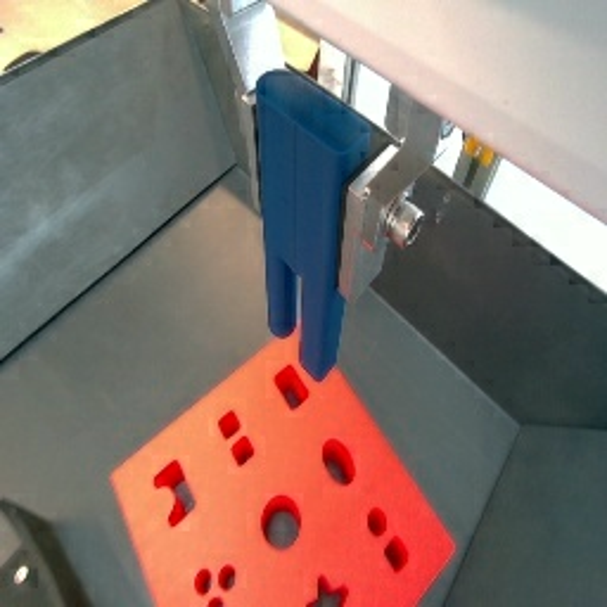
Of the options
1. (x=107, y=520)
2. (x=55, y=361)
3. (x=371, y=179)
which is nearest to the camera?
(x=371, y=179)

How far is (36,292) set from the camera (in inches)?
18.20

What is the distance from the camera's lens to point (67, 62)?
48.1 cm

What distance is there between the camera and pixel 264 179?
135 mm

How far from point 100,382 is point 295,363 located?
0.237 meters

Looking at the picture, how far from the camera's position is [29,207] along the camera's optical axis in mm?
460

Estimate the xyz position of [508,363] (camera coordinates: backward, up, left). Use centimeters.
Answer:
(-41.0, -5.1, -23.7)

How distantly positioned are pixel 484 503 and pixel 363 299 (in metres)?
0.227

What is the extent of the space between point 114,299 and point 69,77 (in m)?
0.228

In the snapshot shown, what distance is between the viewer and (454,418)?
435 millimetres

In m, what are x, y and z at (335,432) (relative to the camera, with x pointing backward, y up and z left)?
(-0.371, -0.097, -0.039)

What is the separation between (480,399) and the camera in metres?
0.445

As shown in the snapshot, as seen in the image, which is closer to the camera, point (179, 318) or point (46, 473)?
point (46, 473)

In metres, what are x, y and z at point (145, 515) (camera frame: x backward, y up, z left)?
(-0.333, -0.144, 0.136)

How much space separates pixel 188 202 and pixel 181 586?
1.316ft

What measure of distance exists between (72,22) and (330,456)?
2.504 meters

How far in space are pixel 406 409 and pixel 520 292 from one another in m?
0.156

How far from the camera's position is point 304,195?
12.2 centimetres

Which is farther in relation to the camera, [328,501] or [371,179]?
[328,501]

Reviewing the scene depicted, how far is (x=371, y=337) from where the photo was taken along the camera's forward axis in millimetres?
478

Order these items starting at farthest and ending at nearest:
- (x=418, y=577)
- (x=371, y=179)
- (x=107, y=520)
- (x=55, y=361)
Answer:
(x=55, y=361) → (x=107, y=520) → (x=418, y=577) → (x=371, y=179)

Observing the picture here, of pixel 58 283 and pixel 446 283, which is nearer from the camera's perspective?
pixel 446 283

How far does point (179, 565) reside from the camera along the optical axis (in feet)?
1.040
